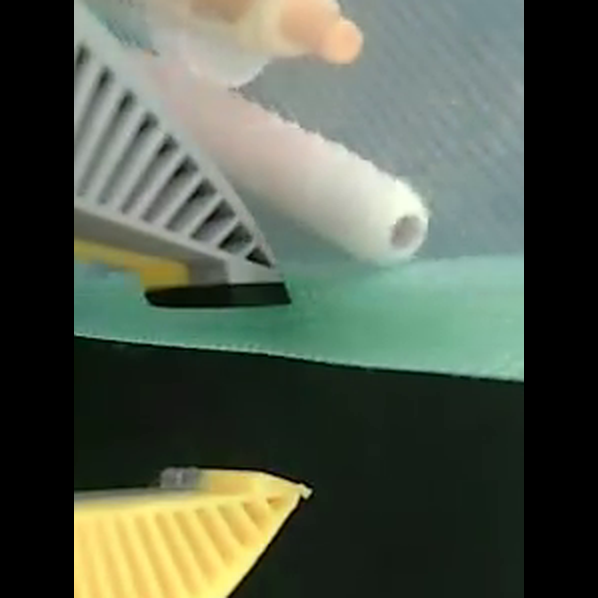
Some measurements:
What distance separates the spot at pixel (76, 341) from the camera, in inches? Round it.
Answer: Judging by eye, the spot at pixel (76, 341) is 10 inches from the camera.
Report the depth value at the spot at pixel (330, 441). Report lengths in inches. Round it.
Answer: From the lens, the spot at pixel (330, 441) is about 12 inches away.
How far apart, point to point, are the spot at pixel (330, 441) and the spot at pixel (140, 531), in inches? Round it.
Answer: The direct distance between the spot at pixel (330, 441) and the spot at pixel (140, 531) works out to 8 inches.
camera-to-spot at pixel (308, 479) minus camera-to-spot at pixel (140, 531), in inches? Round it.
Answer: The difference in camera distance, the spot at pixel (308, 479) minus the spot at pixel (140, 531), is 8 inches.
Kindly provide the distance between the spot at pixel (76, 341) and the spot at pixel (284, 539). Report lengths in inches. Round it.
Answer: The distance from the spot at pixel (76, 341) to the spot at pixel (284, 539) is 4 inches.
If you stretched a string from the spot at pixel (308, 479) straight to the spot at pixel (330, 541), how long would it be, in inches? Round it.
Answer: The Euclidean distance from the spot at pixel (308, 479) to the spot at pixel (330, 541) measures 1 inch.
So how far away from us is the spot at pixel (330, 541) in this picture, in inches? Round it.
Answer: The camera sees the spot at pixel (330, 541) at a depth of 12 inches.
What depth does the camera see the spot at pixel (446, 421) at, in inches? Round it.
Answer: The depth of the spot at pixel (446, 421) is 13 inches.
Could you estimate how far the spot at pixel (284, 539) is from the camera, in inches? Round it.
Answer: The spot at pixel (284, 539) appears at a camera distance of 12 inches.
